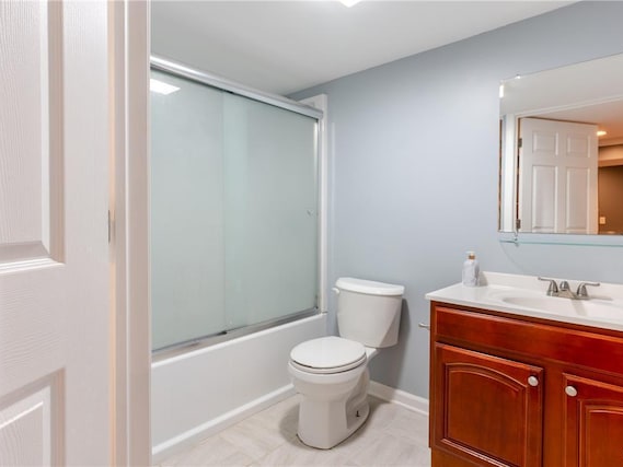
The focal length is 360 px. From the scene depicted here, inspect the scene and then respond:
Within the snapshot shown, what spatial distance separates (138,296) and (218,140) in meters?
1.49

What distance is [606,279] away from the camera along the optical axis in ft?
5.34

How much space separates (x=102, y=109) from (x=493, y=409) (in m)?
1.69

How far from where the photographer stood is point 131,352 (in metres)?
0.75

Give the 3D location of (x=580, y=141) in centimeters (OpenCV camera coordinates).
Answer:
(126, -43, 169)

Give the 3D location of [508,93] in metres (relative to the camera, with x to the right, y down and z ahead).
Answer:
(1.03, -0.73, 1.88)

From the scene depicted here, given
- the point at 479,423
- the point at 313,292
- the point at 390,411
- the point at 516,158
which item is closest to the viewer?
the point at 479,423

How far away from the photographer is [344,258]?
2.61 metres

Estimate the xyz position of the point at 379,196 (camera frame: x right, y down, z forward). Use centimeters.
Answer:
(45, -25, 239)

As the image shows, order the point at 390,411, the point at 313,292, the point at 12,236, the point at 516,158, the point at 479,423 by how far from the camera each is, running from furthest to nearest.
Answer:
1. the point at 313,292
2. the point at 390,411
3. the point at 516,158
4. the point at 479,423
5. the point at 12,236

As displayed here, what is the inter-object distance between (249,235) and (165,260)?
576 millimetres

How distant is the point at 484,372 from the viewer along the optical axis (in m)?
1.51

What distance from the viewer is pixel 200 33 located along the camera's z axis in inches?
77.8

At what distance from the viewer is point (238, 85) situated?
7.01 feet

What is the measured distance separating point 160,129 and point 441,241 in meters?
1.66

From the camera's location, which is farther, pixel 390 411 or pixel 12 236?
pixel 390 411

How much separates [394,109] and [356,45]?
0.46 m

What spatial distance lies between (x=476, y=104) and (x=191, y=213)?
1.67 metres

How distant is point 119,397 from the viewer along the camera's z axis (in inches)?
28.8

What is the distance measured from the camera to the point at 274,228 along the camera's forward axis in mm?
2454

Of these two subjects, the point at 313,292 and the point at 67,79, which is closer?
the point at 67,79

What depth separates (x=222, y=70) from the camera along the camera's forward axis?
248 centimetres
